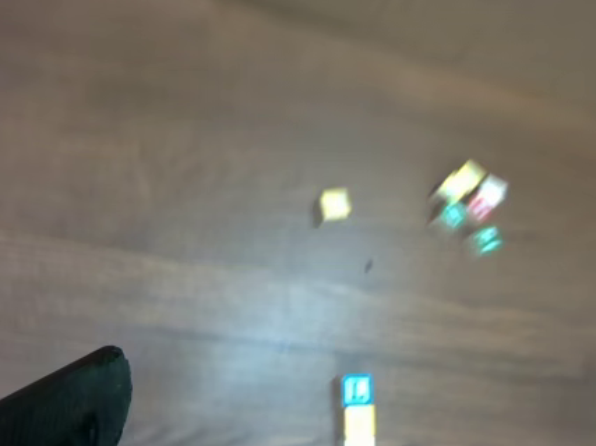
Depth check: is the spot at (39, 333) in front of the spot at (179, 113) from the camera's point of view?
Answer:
yes
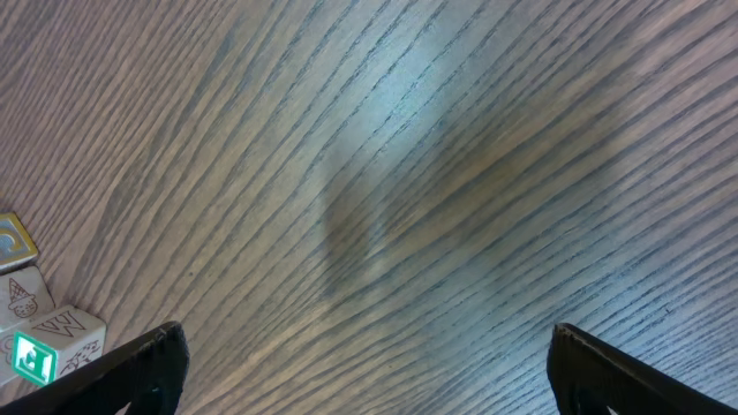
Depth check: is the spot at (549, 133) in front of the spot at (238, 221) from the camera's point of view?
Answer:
yes
